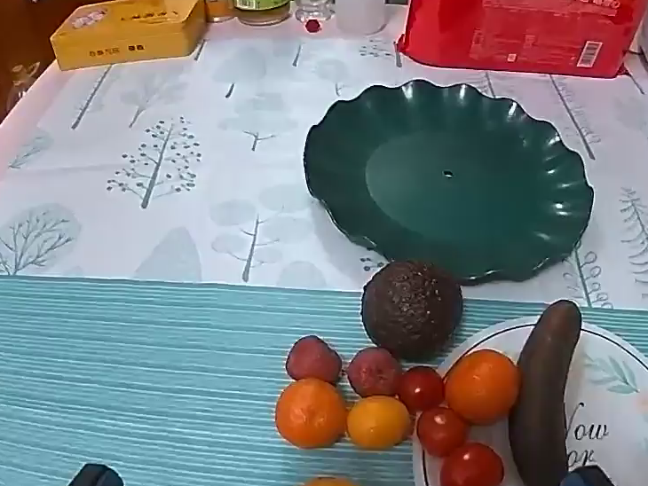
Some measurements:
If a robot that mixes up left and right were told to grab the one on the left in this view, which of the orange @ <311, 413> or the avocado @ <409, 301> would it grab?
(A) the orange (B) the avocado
B
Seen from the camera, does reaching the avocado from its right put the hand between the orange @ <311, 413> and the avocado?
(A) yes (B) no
B
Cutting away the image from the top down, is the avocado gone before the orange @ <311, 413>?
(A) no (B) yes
B
